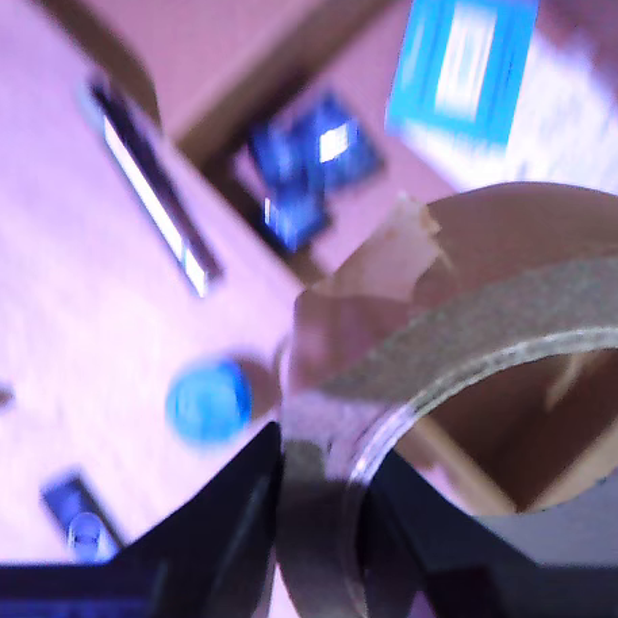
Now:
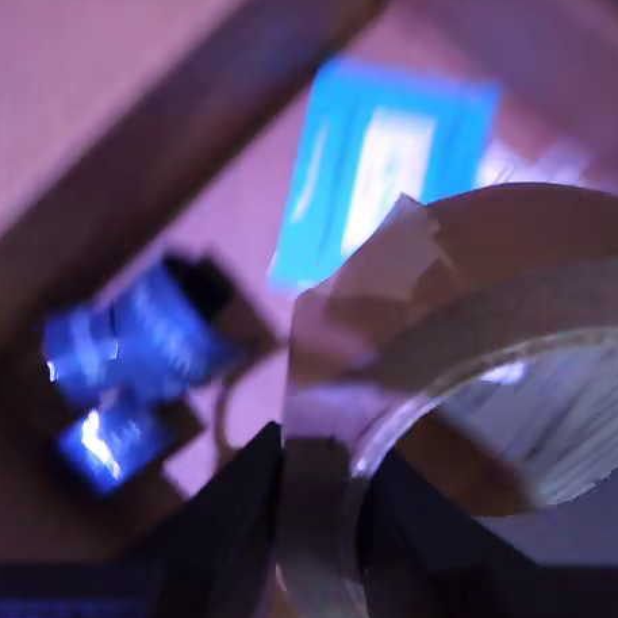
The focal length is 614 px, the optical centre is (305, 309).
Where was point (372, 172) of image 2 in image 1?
[455, 51]
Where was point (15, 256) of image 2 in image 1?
[250, 84]
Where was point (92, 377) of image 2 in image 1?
[291, 170]
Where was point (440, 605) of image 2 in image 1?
on the gripper
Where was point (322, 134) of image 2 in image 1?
[421, 22]
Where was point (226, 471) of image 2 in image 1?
on the gripper
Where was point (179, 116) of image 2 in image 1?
out of view
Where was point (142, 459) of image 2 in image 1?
[316, 228]
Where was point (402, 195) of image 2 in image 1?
[475, 67]
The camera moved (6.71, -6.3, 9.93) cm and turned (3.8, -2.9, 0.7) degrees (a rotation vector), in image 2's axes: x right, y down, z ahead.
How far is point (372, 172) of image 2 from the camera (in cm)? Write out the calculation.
In image 1: (455, 51)
Lens distortion: small
Without the rotation = (455, 51) rotated by (-3.8, 2.9, -0.7) degrees = (481, 93)
Parallax in x = 481 − 372 = 109 px
Pixels from centre = 481 − 305 = 176 px
Depth = (focal length × move right − pixels from centre × move ahead) / parallax = (614 × 6.71 − 176 × 9.93) / 109 = (4119.94 − 1747.68) / 109 = 2372.26 / 109 = 21.8 cm
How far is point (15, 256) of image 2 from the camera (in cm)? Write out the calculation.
In image 1: (250, 84)
Lens distortion: small
Without the rotation = (250, 84) rotated by (-3.8, 2.9, -0.7) degrees = (280, 130)
Parallax in x = 280 − 15 = 265 px
Pixels from centre = 280 − 305 = -25 px
Depth = (focal length × move right − pixels from centre × move ahead) / parallax = (614 × 6.71 − (-25) × 9.93) / 265 = (4119.94 − (-248.25)) / 265 = 4368.19 / 265 = 16.5 cm
